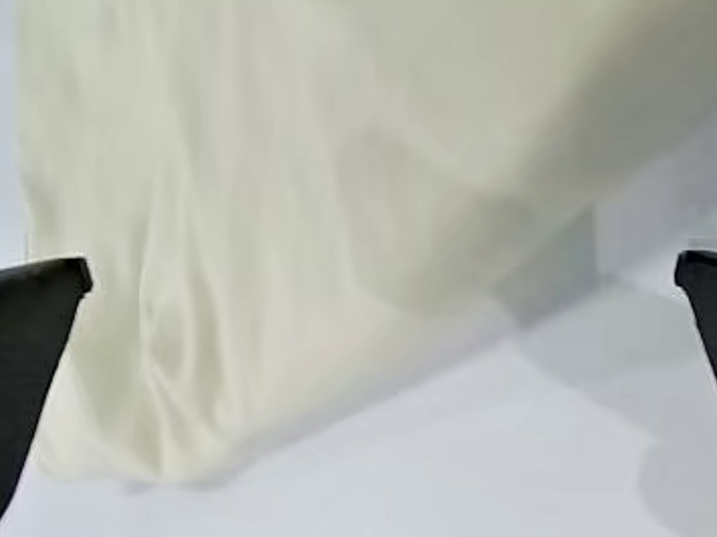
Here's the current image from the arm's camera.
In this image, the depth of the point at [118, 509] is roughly 11.5 inches.
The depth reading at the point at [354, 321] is 6.0 inches.
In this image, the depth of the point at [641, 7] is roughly 3.5 inches.
